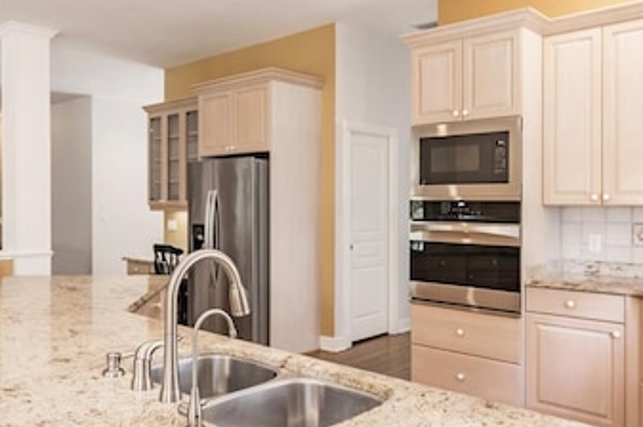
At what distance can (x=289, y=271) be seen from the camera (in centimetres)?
494

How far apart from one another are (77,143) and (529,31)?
6.42 m

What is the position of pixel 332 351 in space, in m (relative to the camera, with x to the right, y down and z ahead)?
(0.08, 1.16, 5.08)

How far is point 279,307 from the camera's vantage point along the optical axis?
4.83m

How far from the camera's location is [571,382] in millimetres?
3162

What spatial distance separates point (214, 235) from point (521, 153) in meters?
2.52

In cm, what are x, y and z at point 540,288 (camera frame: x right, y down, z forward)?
(114, 39, 326)

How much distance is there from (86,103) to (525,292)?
6544mm

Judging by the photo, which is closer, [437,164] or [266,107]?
[437,164]

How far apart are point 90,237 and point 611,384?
6431 mm

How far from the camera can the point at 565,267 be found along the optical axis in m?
3.69

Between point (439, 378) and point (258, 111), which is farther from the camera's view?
point (258, 111)

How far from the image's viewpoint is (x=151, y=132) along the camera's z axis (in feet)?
21.0

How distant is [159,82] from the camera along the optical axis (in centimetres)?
736

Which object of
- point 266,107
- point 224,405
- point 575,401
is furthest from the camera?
point 266,107

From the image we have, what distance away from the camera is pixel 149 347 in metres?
1.39

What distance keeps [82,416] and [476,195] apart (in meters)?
2.70

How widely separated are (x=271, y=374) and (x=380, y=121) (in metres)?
4.24

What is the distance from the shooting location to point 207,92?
5.34 meters

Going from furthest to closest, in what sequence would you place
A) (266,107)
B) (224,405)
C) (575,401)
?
(266,107)
(575,401)
(224,405)

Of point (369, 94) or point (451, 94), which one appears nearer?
point (451, 94)

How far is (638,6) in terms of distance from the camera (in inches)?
125

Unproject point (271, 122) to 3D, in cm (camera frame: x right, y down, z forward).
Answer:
(-41, -72, 481)
